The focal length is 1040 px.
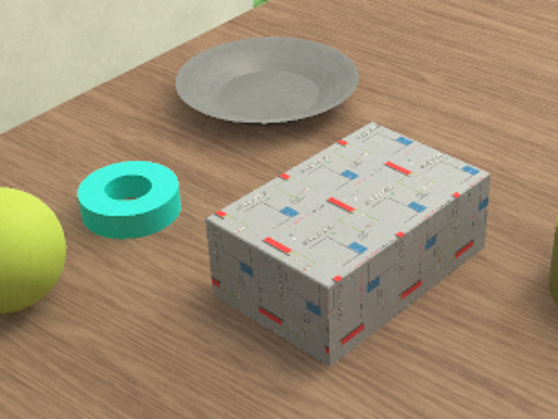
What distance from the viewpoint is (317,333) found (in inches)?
23.20

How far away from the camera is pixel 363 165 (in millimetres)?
660

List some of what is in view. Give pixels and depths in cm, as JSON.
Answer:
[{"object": "box", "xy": [348, 238], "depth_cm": 59.7}]

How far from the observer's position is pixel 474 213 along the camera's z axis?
2.138 feet

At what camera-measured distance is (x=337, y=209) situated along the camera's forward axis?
62.2 cm

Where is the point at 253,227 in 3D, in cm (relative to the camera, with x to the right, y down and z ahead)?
(-1.5, 1.1, 61.0)

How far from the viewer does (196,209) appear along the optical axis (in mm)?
733

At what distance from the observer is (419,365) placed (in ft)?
1.95

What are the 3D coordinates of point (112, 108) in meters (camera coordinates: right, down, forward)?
(-0.133, -0.081, 0.856)

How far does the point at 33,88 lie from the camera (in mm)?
1107

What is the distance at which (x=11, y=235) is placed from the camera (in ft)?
2.01

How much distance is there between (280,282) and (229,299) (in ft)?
0.20
